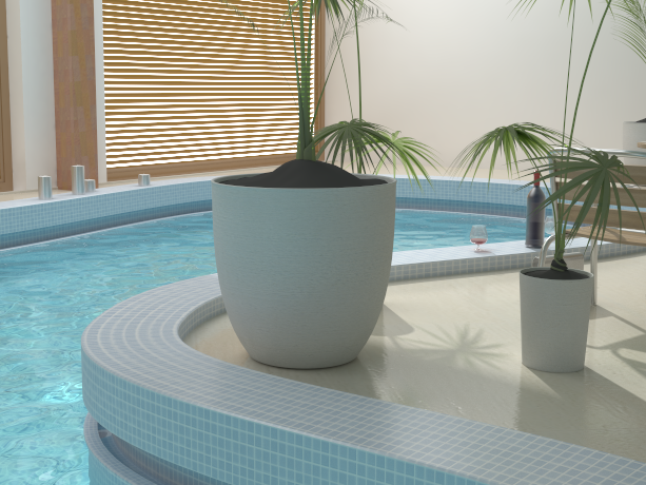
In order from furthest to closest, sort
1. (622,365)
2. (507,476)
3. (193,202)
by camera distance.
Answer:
(193,202), (622,365), (507,476)

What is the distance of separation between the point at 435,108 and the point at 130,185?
486 cm

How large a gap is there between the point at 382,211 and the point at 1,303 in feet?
10.0

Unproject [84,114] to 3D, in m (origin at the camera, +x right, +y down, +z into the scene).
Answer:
(-2.39, -1.29, 9.20)

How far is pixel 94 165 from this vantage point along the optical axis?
937 centimetres

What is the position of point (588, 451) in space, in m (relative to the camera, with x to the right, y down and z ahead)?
(0.64, 0.51, 2.35)

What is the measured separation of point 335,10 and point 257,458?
80.9 inches

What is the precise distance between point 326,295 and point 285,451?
75 centimetres

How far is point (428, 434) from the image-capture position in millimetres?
2436

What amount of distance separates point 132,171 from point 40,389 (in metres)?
6.91

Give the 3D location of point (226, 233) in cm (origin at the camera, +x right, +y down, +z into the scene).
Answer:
(-33, -3, 318)

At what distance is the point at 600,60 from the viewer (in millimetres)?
11023

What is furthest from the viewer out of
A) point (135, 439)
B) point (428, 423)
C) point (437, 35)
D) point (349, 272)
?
point (437, 35)

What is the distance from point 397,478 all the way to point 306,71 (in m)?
1.53

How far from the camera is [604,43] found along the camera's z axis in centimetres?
1098

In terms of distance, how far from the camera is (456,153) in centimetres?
1224

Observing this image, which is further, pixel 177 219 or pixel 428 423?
pixel 177 219

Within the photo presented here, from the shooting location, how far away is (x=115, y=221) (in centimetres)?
856

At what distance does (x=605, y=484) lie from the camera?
2.16 metres

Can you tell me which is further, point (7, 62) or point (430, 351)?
point (7, 62)

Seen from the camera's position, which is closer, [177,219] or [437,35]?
[177,219]

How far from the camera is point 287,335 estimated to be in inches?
124

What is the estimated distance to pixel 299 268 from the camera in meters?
3.07
